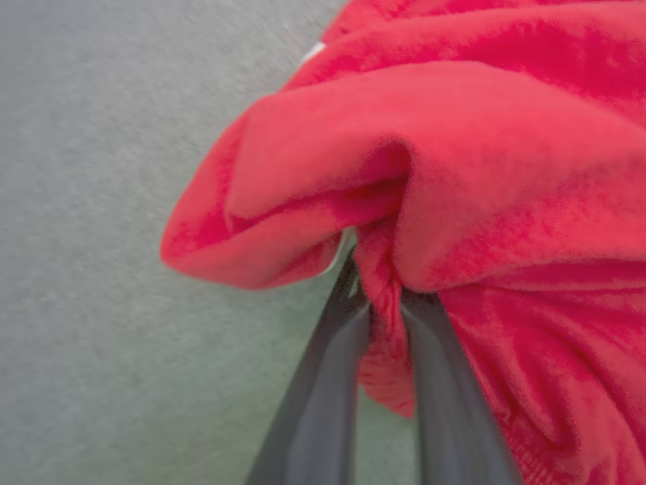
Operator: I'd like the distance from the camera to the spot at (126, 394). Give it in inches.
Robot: 4.8 in.
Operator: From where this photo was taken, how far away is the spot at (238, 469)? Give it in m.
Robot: 0.115 m.
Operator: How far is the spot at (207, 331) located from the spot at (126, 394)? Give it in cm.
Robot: 3.4 cm.
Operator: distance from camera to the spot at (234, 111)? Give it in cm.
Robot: 13.2 cm.
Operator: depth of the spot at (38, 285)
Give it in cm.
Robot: 13.3 cm.
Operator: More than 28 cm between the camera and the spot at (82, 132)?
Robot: No.
